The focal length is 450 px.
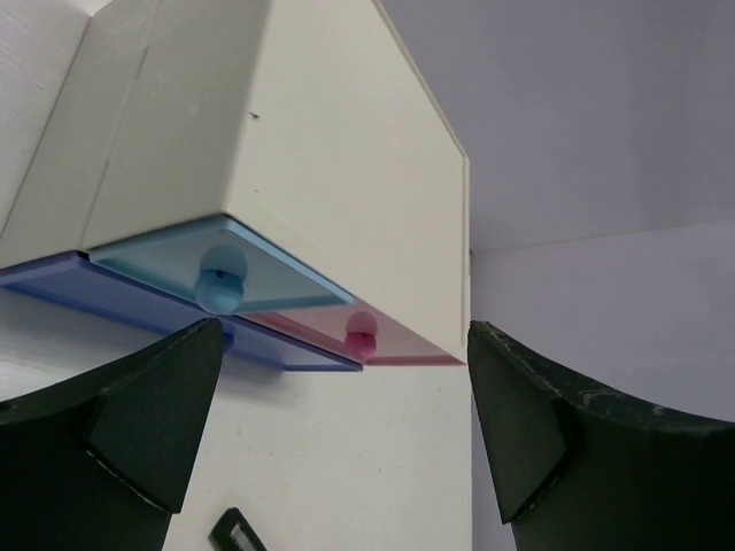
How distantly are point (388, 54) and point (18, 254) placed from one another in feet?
0.698

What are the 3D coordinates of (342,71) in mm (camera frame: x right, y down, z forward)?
(-7, -96, 207)

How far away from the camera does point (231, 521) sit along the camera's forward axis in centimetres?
30.8

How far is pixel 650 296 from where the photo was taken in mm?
789

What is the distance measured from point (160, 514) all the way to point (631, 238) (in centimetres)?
93.5

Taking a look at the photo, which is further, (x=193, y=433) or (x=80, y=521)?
(x=193, y=433)

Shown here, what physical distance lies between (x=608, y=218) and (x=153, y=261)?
0.833 metres

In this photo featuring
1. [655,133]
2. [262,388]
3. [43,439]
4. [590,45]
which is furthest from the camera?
[655,133]

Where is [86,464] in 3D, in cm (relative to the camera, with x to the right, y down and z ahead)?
(-4.7, 3.2, 7.7)

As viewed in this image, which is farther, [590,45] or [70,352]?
[590,45]

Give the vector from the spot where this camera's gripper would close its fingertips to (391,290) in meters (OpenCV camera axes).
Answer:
(0.021, -0.011, 0.075)

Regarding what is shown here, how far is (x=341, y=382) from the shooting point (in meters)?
0.465

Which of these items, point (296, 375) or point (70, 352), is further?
point (296, 375)

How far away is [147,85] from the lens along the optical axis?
19.2 cm

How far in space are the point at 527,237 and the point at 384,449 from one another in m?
0.559

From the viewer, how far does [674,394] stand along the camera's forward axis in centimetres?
71.9

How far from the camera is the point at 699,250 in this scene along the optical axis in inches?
30.58

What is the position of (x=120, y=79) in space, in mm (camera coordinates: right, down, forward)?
(-113, -95, 211)

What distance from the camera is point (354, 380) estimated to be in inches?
19.11

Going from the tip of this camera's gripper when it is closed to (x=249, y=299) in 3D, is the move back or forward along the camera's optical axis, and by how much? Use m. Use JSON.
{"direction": "forward", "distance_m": 0.054}

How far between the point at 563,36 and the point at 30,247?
20.76 inches

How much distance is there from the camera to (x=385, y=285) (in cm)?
22.0

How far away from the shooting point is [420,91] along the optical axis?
0.291m

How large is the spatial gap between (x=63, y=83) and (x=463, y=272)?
0.277m

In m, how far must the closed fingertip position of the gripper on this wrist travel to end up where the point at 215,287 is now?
0.058

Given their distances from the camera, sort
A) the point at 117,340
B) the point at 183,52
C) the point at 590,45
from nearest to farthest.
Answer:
the point at 183,52, the point at 117,340, the point at 590,45

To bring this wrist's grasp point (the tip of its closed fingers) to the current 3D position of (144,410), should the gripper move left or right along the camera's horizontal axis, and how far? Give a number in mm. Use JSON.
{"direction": "left", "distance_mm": 41}
